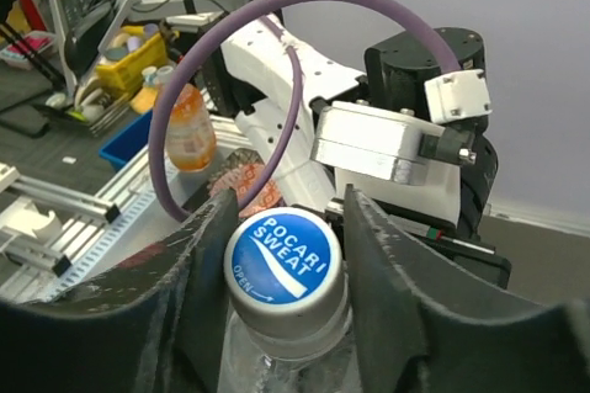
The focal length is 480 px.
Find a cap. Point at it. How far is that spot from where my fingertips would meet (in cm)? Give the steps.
Where the fingertips would meet: at (290, 199), depth ~ 14.9 cm
Cap: at (282, 264), depth ~ 11.4 cm
Forward = object depth - fingertip depth = 11.4 - 14.9 = -3.5 cm
Right of the fingertips ~ -0.1 cm
Down from the fingertips ~ 1.1 cm
Straight-line distance = sqrt(forward**2 + right**2 + down**2) = sqrt((-3.5)**2 + (-0.1)**2 + 1.1**2) = 3.7 cm
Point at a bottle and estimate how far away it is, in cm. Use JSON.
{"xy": [291, 356], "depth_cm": 12.3}
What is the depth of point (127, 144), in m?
1.685
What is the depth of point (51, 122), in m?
2.649
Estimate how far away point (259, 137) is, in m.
0.543
